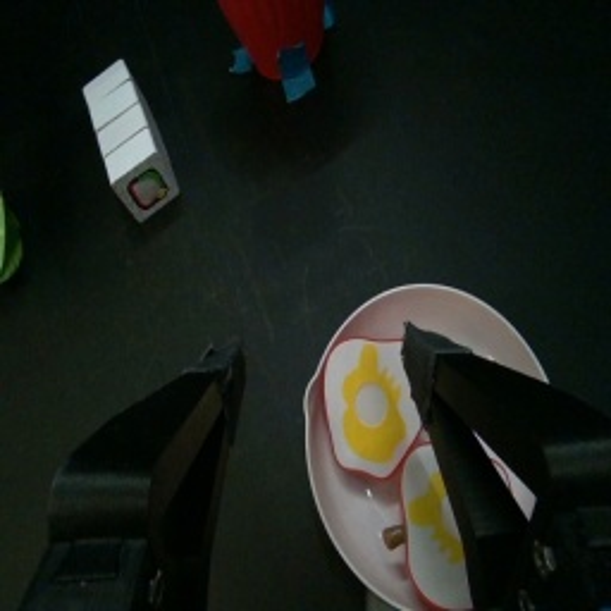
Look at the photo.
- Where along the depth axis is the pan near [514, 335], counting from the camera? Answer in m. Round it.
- About 0.18 m from the camera.
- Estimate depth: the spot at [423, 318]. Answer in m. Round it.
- That's 0.20 m.
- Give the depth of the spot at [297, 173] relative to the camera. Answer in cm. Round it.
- The camera is 28 cm from the spot at [297, 173].
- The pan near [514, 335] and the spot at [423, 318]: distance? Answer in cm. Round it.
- Around 4 cm, point to point.
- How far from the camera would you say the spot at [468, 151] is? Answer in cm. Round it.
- The depth is 26 cm.
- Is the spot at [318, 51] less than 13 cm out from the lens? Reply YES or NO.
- NO
